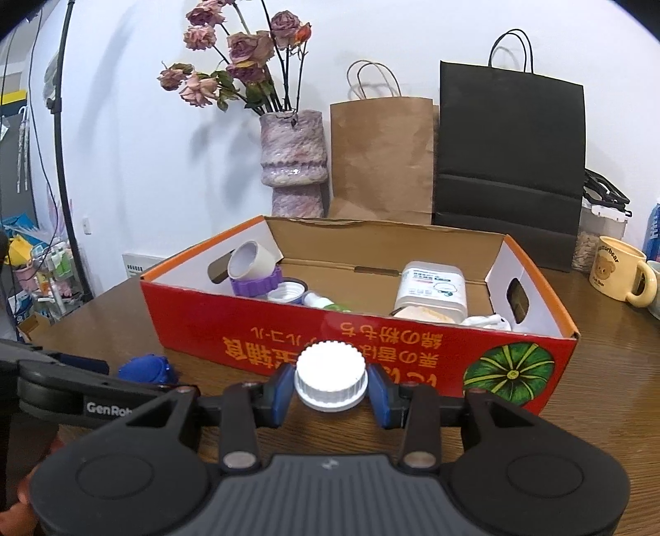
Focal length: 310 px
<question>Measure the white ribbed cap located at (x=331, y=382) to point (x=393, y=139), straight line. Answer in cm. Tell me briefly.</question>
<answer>The straight-line distance between the white ribbed cap located at (x=331, y=382) and point (x=393, y=139) is 50 centimeters.</answer>
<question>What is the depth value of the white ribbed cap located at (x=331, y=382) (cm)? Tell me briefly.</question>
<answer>The distance between the lens and the white ribbed cap located at (x=331, y=382) is 14 centimeters.</answer>
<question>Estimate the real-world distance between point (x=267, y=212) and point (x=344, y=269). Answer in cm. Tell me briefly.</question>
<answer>The distance from point (x=267, y=212) to point (x=344, y=269) is 42 centimeters.</answer>
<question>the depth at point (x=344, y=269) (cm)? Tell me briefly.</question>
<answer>From where the picture was taken, point (x=344, y=269) is about 42 centimeters away.</answer>
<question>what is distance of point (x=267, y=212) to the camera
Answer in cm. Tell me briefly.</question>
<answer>Point (x=267, y=212) appears at a camera distance of 75 centimeters.</answer>
